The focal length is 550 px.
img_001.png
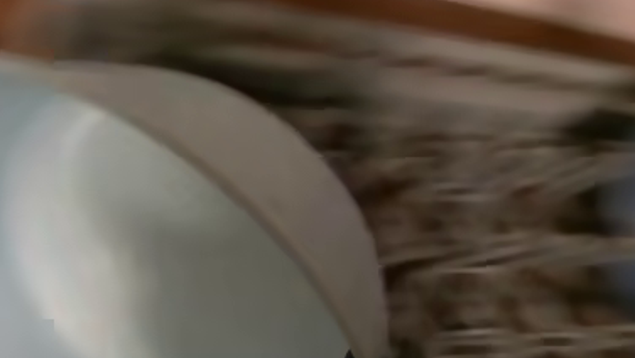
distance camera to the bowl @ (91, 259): 151 mm
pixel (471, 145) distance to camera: 378 mm
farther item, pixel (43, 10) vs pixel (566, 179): Pixel (566, 179)
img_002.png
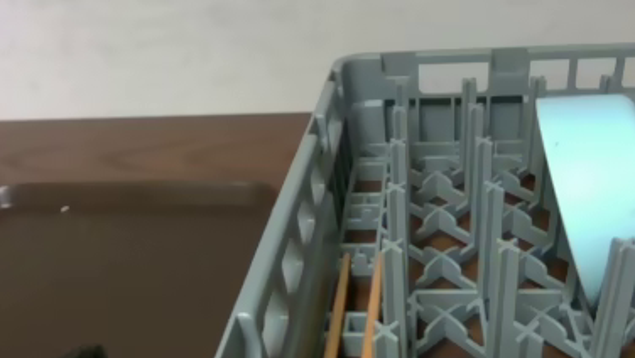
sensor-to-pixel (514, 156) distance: 462 mm
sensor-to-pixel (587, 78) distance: 463 mm
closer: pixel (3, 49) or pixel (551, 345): Pixel (551, 345)
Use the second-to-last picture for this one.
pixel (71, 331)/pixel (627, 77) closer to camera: Pixel (71, 331)
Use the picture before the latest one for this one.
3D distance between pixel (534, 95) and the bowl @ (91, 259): 298 mm
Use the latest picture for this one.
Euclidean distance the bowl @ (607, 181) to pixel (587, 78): 249 mm
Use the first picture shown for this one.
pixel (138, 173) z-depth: 144 mm
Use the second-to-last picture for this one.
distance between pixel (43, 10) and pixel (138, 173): 141 mm
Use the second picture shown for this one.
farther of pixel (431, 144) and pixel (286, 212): Pixel (431, 144)
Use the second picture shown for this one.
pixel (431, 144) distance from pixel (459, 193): 72 mm
